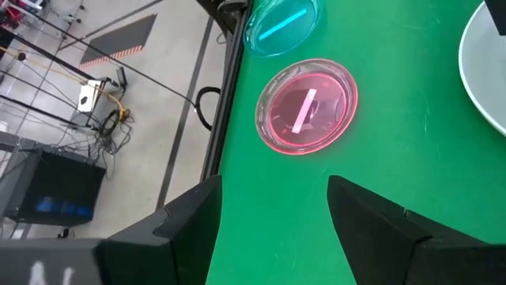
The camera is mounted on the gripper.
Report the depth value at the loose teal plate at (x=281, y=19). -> Maybe 48.5 cm.
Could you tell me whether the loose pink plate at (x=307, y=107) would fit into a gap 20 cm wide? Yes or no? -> yes
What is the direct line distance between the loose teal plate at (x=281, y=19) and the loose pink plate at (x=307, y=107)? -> Best guess: 21.0 cm.
